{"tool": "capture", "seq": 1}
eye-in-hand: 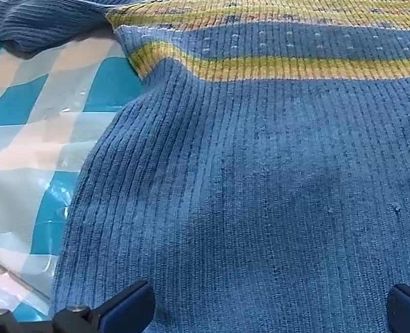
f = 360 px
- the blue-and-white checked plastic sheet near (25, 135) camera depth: 24.6 cm
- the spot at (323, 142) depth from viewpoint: 19.5 cm
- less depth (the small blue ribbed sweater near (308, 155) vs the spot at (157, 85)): the small blue ribbed sweater near (308, 155)
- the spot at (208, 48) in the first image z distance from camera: 26.6 cm
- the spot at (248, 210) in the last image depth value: 18.4 cm
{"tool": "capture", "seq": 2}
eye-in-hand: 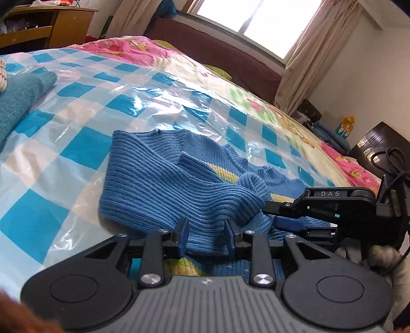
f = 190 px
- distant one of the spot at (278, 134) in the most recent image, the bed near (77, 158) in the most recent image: the spot at (278, 134) in the most recent image
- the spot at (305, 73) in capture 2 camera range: 170.7 cm
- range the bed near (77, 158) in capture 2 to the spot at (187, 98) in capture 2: 31.7 cm
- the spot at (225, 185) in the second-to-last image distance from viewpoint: 19.3 cm
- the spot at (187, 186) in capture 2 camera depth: 17.9 cm
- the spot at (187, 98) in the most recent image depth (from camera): 42.4 cm
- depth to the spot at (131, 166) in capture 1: 19.8 cm
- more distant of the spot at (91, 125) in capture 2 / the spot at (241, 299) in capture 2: the spot at (91, 125) in capture 2
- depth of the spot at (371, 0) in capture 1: 28.5 cm
